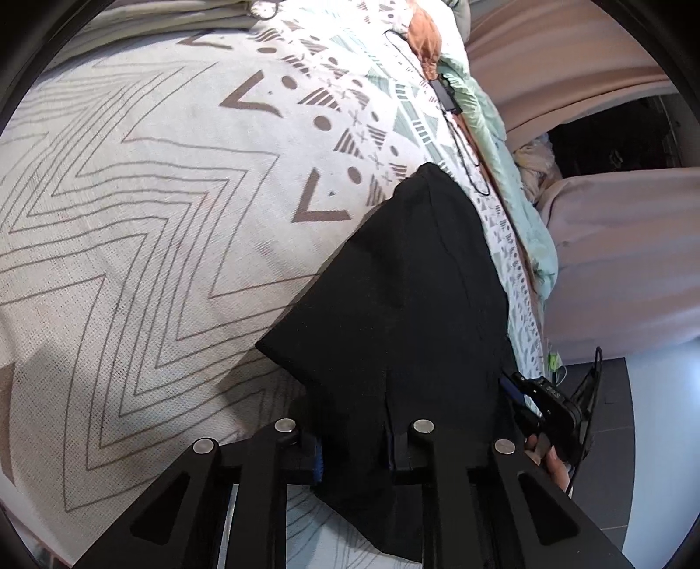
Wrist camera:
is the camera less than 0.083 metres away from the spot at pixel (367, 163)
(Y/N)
N
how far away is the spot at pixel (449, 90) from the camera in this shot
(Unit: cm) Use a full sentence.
Looking through the camera, the spot at pixel (449, 90) is about 62.9 centimetres away.
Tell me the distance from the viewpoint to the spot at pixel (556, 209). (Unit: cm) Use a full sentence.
From the viewpoint of this photo, the spot at pixel (556, 209) is 108.7 centimetres away.
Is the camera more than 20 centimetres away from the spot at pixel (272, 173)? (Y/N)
N
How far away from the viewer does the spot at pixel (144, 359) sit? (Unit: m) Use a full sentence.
The range from the camera to the spot at pixel (144, 359) is 0.074 metres.
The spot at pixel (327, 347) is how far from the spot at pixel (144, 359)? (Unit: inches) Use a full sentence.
The spot at pixel (327, 347) lies at a distance from the spot at pixel (144, 359) of about 3.1 inches.
